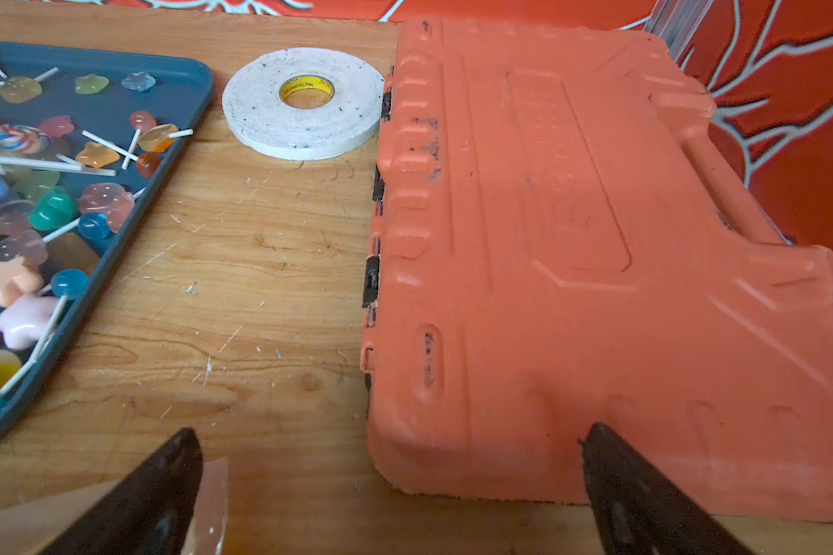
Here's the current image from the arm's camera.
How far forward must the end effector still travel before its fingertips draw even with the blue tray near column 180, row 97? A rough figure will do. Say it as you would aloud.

Twenty-four centimetres

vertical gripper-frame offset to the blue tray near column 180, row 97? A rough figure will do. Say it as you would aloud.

Up four centimetres

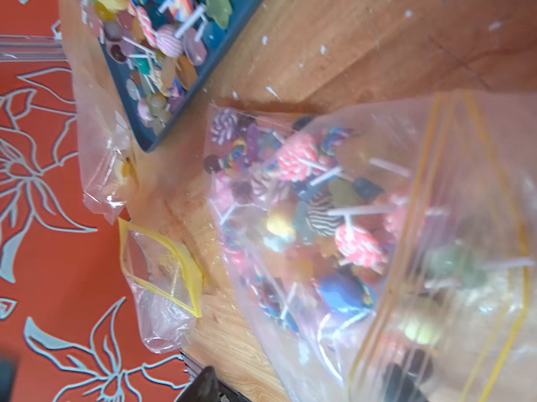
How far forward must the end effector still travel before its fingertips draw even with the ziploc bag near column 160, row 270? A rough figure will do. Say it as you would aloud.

Twenty-four centimetres

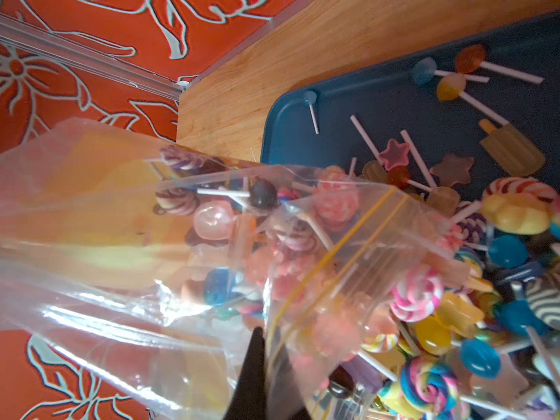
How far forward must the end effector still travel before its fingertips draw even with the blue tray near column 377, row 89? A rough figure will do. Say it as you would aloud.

Fifteen centimetres

